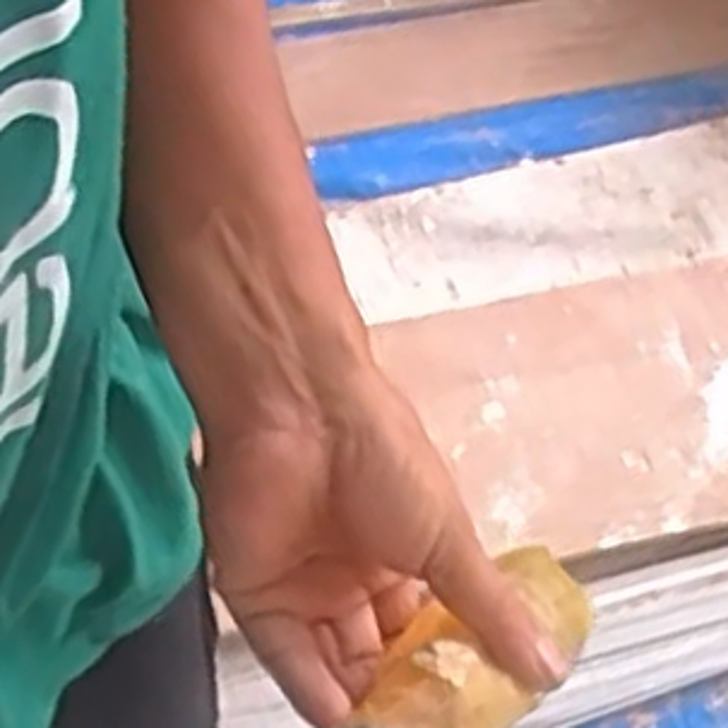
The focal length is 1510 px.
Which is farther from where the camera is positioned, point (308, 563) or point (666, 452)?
point (666, 452)

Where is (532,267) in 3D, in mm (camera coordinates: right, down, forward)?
(186, -106, 1663)

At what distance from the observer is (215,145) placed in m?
0.470

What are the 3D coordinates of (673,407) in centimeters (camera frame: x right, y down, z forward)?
(32.4, 4.5, 157.8)

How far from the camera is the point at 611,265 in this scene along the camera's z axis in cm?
165.2

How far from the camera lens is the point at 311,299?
0.472 m

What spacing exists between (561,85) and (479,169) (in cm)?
23.9

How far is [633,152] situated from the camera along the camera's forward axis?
1705 mm

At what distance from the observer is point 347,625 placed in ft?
1.537

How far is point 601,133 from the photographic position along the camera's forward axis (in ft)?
5.875

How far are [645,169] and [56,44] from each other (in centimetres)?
143.5

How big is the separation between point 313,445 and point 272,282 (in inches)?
2.04

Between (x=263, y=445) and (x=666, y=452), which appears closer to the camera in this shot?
(x=263, y=445)

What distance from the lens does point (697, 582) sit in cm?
151.5

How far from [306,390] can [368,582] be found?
0.060 metres

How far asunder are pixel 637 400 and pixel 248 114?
116.7 cm

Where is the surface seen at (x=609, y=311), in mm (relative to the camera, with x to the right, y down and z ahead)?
(266, -57, 1635)

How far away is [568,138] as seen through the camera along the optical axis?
1776 millimetres

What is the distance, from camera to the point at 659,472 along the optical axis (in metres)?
1.549

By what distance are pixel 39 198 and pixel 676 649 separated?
4.088 feet
